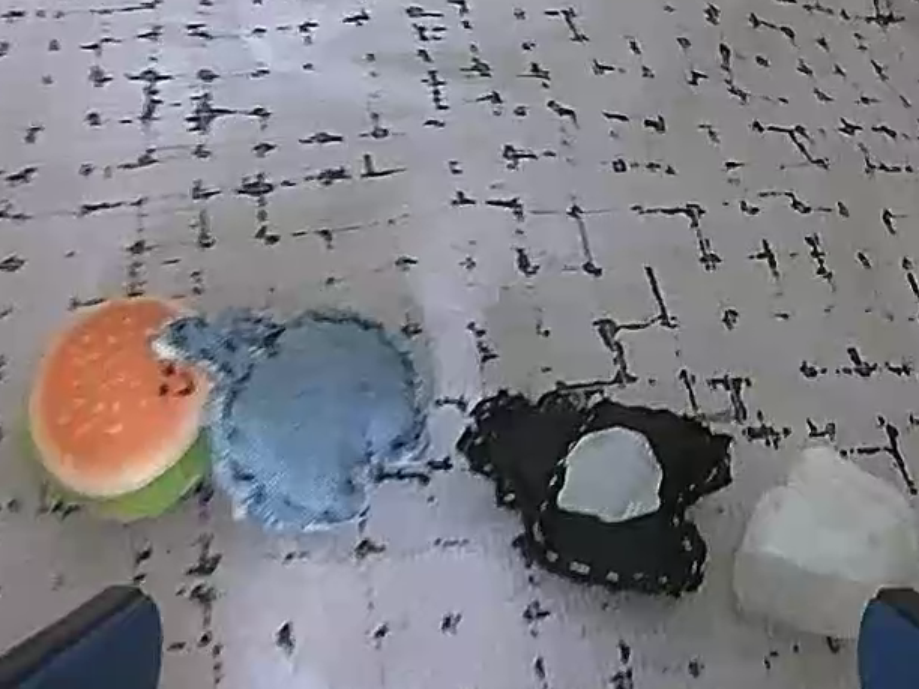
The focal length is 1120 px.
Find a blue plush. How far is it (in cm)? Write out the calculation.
Position in the image: (319, 397)
Edges: (208, 423), (424, 418)
Span in the image = √((424 - 208)² + (423 - 418)²) = 216 px
Actual span ≈ 5.7 cm
Distance from the camera = focal length × actual span / span in the image = 1120 × 5.7 / 216 = 29.6 cm
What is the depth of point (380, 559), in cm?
28.2
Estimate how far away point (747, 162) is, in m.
0.394
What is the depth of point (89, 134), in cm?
36.2
